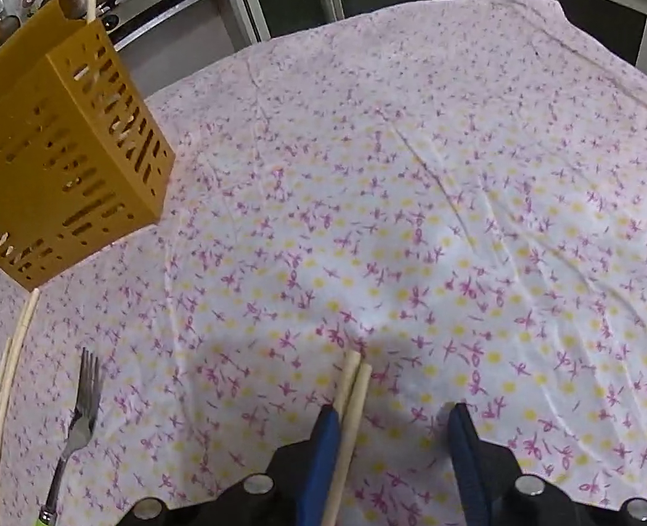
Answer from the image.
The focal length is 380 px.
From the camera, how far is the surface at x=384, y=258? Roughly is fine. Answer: 6 inches.
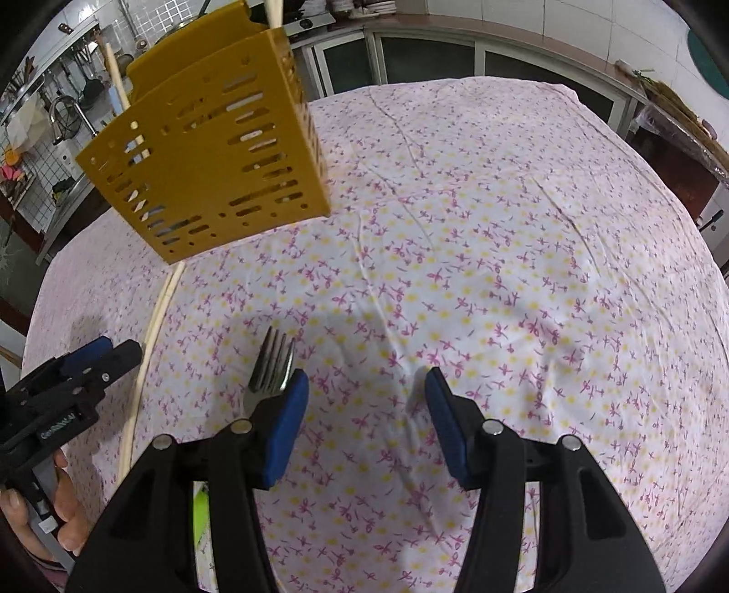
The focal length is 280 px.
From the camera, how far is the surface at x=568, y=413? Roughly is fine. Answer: 4 inches.
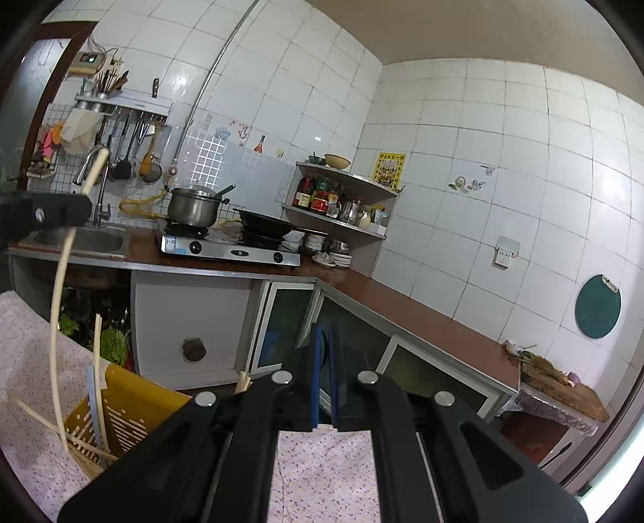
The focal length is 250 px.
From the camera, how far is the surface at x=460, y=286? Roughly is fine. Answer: 52 inches.
